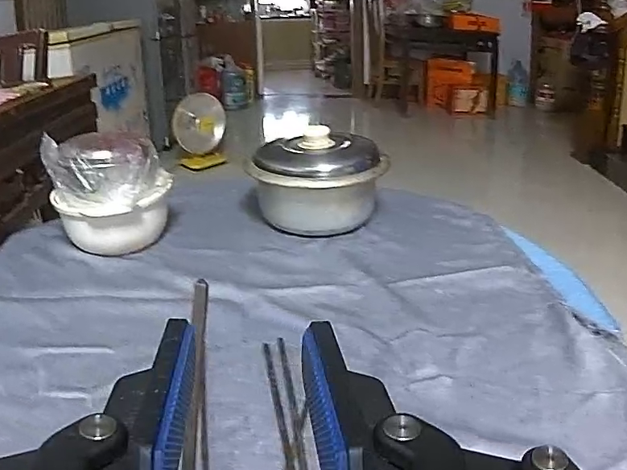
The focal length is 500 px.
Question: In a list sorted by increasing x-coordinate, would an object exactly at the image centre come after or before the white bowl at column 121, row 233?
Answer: after

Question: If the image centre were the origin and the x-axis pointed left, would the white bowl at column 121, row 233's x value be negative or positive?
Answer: positive

